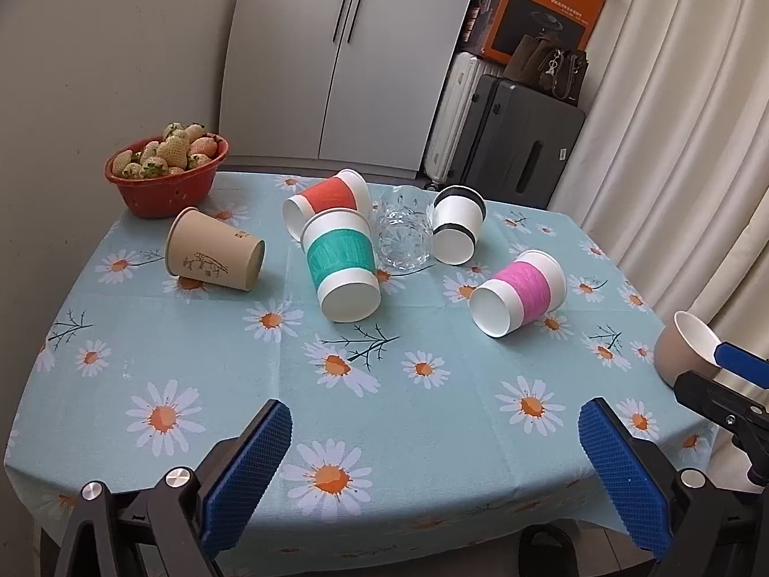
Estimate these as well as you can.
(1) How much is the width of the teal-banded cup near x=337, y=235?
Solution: 60 millimeters.
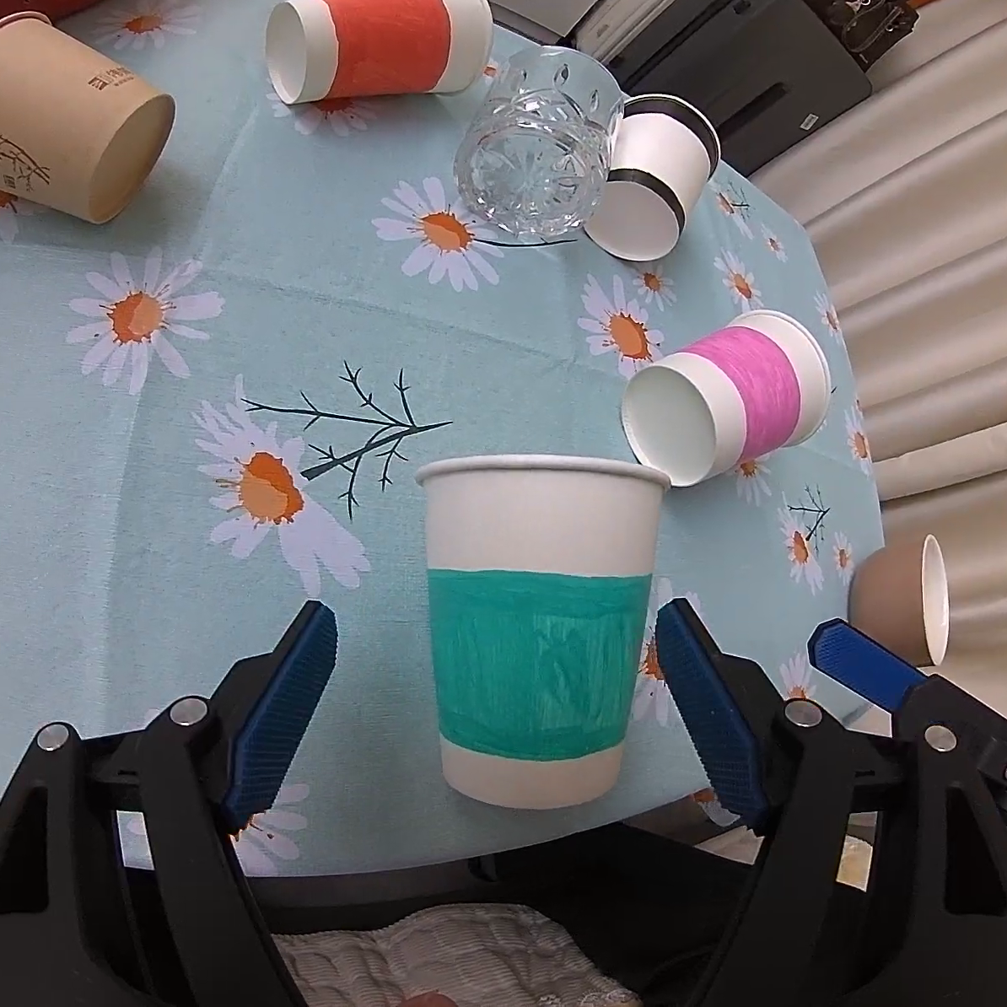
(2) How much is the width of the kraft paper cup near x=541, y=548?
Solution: 55 millimeters.
